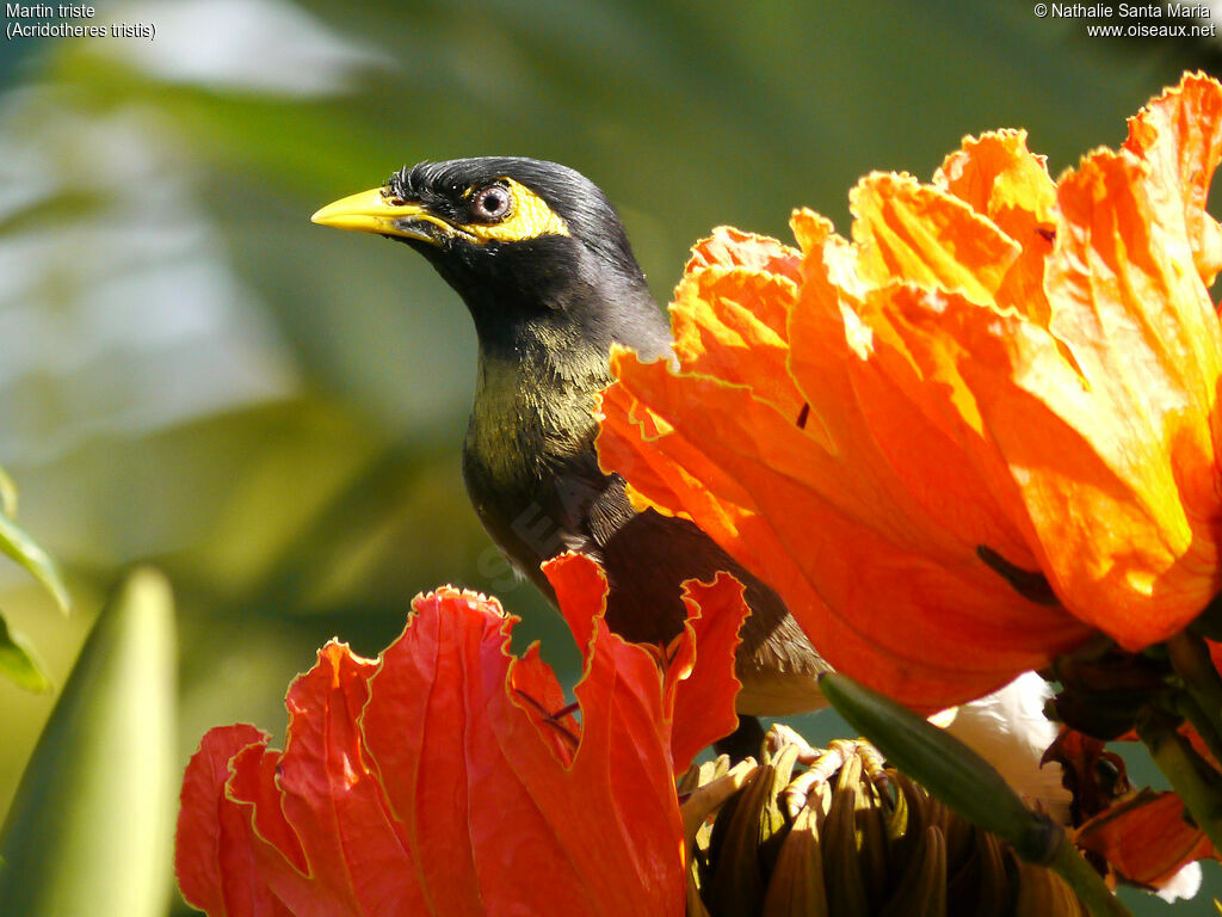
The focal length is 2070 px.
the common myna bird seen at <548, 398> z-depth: 38 centimetres
